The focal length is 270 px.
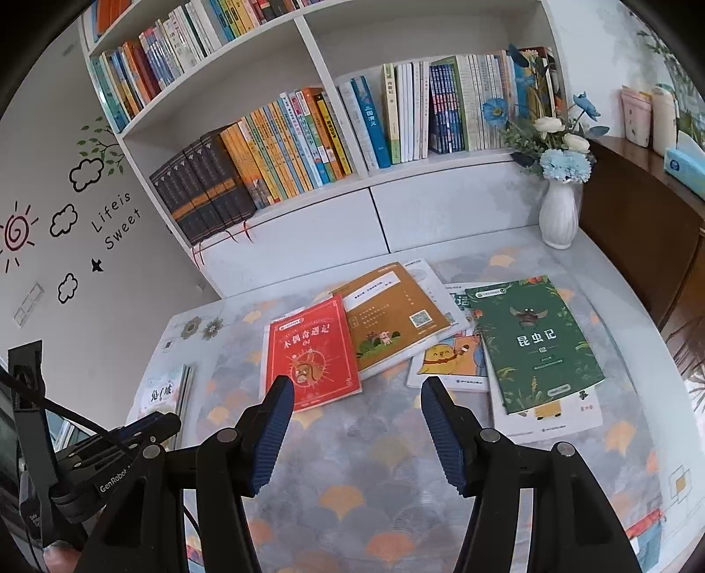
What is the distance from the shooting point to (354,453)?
0.327m

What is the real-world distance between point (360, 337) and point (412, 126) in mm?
427

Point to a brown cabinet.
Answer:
[639,229]

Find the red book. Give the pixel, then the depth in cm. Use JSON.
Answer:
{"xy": [311, 353], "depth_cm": 45.8}

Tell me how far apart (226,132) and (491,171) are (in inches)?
22.24

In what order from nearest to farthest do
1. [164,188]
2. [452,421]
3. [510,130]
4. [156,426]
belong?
[452,421] < [156,426] < [510,130] < [164,188]

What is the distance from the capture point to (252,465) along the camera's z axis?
0.061m

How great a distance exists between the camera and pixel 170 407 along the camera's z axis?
0.471 meters

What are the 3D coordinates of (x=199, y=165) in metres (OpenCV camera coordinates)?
(-0.345, -0.324, 0.461)

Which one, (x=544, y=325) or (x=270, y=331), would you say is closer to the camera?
(x=544, y=325)

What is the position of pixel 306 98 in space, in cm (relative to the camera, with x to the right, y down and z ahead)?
(-9.8, -41.8, 40.5)

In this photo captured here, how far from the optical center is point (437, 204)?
1.724 feet

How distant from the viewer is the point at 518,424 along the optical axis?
10.53 inches

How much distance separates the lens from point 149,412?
48.0 cm

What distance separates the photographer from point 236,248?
23.95 inches

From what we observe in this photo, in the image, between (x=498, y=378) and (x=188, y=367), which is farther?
(x=188, y=367)

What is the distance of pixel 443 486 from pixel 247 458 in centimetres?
29.0

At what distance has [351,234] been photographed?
588 millimetres

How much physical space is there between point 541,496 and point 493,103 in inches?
22.77
